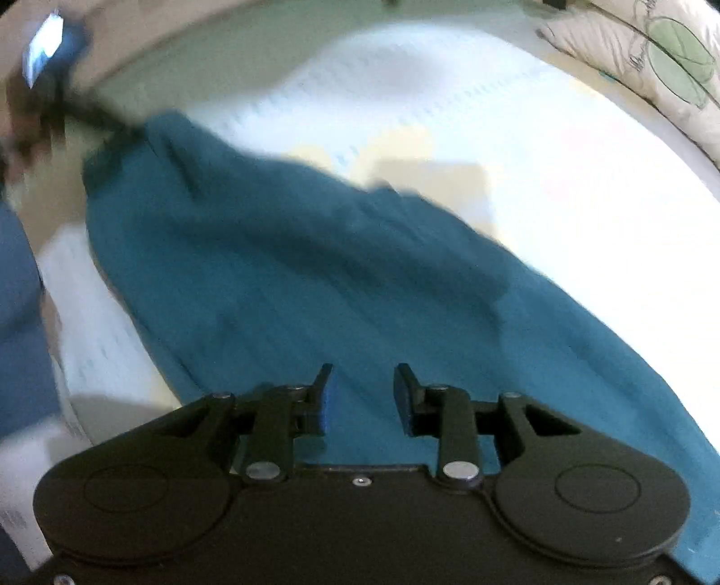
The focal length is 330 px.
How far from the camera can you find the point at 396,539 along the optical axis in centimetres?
4.2

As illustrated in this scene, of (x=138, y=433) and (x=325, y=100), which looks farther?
(x=325, y=100)

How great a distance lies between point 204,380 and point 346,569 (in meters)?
0.158

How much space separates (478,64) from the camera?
0.333 m

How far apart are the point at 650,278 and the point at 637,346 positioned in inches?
2.75

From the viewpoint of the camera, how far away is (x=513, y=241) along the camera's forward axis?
8.78 inches

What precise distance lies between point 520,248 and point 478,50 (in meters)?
0.339

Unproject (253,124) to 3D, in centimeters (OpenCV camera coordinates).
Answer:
(-11.3, -17.8, 29.0)

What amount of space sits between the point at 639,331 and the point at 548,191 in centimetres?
13.8

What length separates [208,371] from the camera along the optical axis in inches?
6.66

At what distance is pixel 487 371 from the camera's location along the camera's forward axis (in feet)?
0.553

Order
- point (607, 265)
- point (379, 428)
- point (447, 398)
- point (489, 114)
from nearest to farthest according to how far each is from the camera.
point (447, 398) < point (379, 428) < point (607, 265) < point (489, 114)

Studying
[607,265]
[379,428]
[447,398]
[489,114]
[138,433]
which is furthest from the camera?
[489,114]

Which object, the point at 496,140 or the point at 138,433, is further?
the point at 496,140

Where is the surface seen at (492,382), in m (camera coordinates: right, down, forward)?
(0.067, 0.043, 0.166)

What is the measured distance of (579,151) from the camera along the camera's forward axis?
10.40 inches

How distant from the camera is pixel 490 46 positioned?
0.353m

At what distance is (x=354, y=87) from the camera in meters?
0.315

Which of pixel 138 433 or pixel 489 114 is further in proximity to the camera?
pixel 489 114

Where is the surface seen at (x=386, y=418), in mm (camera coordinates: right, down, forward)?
(10, 58, 160)

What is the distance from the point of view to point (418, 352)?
6.88 inches

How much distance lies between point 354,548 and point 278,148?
11.77 inches

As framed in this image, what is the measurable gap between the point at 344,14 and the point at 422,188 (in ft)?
1.403
